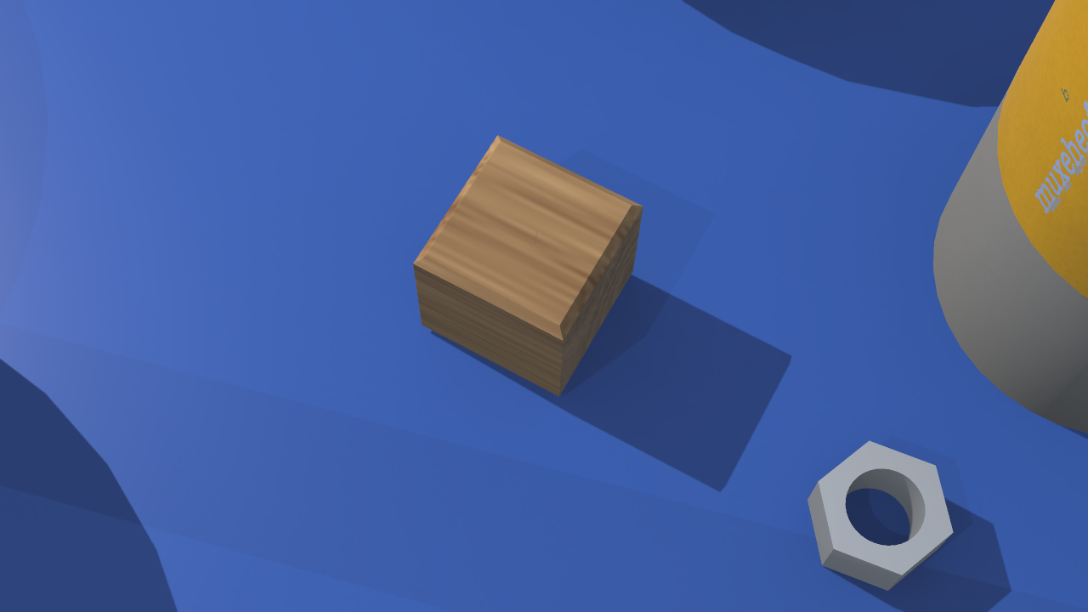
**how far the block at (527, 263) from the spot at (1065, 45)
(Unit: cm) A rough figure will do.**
~9 cm

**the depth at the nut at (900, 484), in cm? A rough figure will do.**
Somewhere near 25 cm.

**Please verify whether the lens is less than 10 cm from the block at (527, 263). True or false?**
False

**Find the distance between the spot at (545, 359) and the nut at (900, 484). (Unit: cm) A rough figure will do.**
6 cm or so.

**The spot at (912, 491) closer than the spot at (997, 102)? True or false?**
True

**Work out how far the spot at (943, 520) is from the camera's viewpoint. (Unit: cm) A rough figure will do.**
About 24 cm.

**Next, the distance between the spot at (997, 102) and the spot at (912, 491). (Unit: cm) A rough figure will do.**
Roughly 8 cm in a straight line.

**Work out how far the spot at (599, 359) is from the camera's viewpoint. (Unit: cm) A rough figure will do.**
Depth: 26 cm.

